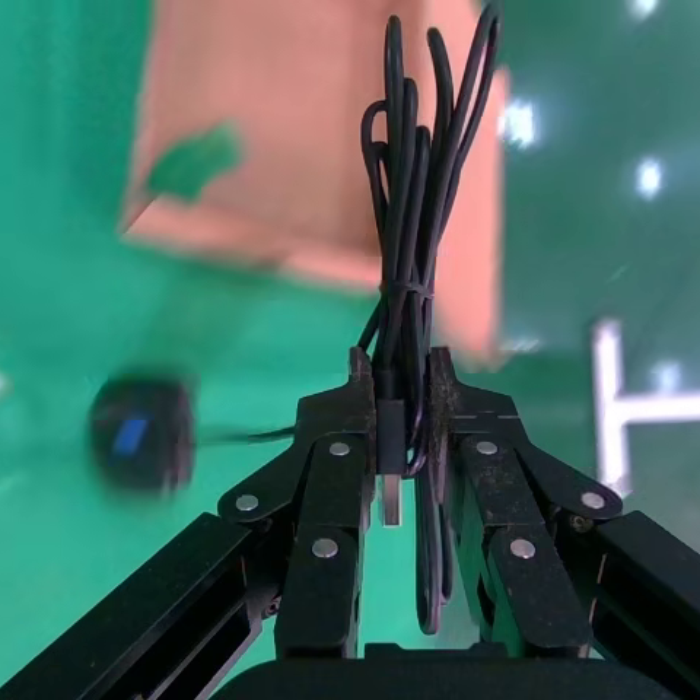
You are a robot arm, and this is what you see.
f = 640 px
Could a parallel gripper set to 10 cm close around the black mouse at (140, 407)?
Yes
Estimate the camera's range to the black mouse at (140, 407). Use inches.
14.8
